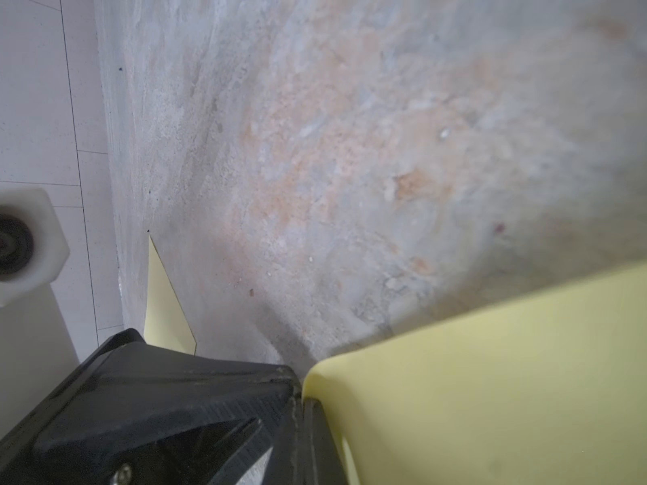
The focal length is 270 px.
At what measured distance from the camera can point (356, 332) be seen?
85mm

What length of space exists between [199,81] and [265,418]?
0.553 ft

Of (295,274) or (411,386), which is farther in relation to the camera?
(295,274)

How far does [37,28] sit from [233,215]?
636mm

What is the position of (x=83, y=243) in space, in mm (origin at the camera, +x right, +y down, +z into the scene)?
(-483, 1, 506)

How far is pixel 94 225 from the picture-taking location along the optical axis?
1.694 ft

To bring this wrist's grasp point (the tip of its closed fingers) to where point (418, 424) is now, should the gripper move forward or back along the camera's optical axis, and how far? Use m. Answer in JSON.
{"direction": "back", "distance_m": 0.024}

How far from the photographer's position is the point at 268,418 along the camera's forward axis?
0.09m

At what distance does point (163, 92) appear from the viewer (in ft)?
0.68

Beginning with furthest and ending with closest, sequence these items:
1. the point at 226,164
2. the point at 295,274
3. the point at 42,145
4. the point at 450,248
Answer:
the point at 42,145 > the point at 226,164 > the point at 295,274 > the point at 450,248

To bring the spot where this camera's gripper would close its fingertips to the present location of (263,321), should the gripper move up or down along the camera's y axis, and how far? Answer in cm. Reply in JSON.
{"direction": "up", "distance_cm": 2.1}

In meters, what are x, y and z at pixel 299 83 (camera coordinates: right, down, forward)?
(-0.009, -0.052, 0.097)

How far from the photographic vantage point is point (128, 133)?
32.2 centimetres

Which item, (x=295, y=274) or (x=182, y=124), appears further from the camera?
(x=182, y=124)

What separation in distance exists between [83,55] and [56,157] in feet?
0.60

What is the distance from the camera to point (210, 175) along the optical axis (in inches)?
6.18

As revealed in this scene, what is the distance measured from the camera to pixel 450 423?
0.06 metres

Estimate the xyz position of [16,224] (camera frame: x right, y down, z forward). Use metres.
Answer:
(-0.099, -0.006, 0.080)

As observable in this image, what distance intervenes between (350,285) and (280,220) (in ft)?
0.14

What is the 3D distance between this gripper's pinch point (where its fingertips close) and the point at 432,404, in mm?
47

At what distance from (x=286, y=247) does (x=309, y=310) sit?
2.5 centimetres

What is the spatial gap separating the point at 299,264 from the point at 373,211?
3.8cm

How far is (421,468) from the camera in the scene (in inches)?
2.69

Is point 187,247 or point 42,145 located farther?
point 42,145

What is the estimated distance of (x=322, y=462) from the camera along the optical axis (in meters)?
0.06

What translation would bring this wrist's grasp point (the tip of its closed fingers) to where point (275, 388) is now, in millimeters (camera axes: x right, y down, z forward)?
(-10, -7, 2)

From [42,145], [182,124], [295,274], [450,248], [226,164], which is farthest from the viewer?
[42,145]
